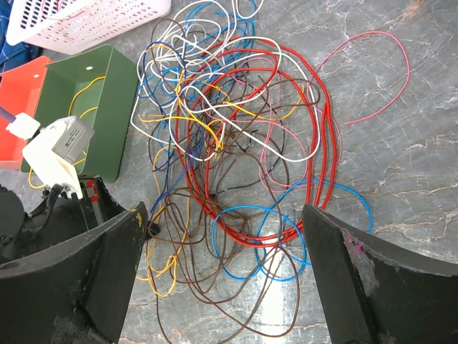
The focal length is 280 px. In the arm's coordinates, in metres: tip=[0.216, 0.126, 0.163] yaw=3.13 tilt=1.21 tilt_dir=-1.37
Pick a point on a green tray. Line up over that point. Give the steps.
Green tray: pixel (111, 93)
Spot straight below the gripper: (302, 230)
Error right in the picture ≈ -0.249 m
Error up in the picture ≈ 0.207 m
Picture right, in the arm's axes = (cos(yaw), sin(yaw)) = (cos(3.13), sin(3.13)) = (-1.000, 0.012)
Picture up, in the arm's axes = (-sin(yaw), cos(yaw)) = (-0.012, -1.000)
Move = error right × picture right + error up × picture up = -0.249 × (-1.000, 0.012) + 0.207 × (-0.012, -1.000) = (0.247, -0.210) m
New position = tip + move = (0.216, 0.126) + (0.247, -0.210) = (0.463, -0.084) m
Distance to move = √(0.247² + (-0.210)²) = 0.324 m
Lined up before moving (within 0.02 m)? 0.324 ≥ 0.02, so no
